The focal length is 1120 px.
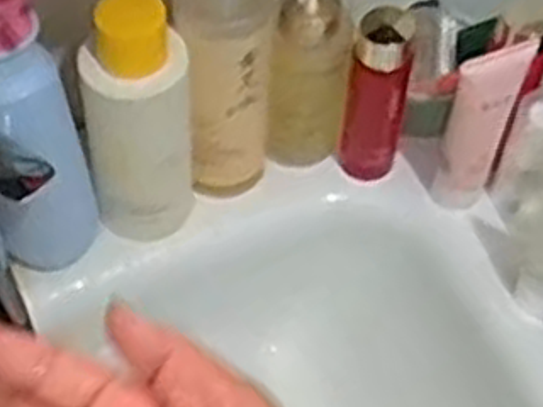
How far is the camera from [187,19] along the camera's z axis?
685 mm

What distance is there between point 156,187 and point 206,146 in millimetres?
43

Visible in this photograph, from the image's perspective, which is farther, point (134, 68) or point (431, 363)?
point (431, 363)

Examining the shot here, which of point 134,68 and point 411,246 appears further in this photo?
point 411,246

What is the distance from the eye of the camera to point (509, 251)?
0.79 m

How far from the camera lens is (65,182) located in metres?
0.74

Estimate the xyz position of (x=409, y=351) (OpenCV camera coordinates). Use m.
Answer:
(0.101, 0.109, 0.835)

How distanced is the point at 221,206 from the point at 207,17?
0.16 metres

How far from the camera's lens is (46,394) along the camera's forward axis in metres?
0.37

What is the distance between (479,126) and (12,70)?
0.971ft

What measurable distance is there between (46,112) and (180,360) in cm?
38.7

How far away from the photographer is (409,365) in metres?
0.84

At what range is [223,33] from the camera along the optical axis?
695mm

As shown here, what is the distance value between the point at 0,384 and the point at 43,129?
0.37 meters

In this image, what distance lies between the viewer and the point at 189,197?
2.539 feet

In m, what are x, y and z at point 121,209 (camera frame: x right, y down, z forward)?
(-0.101, 0.004, 0.750)

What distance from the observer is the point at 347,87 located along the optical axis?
0.76 metres

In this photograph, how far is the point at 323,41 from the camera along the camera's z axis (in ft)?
2.44

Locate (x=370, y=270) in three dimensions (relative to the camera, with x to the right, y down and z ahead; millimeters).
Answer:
(72, 50, 839)
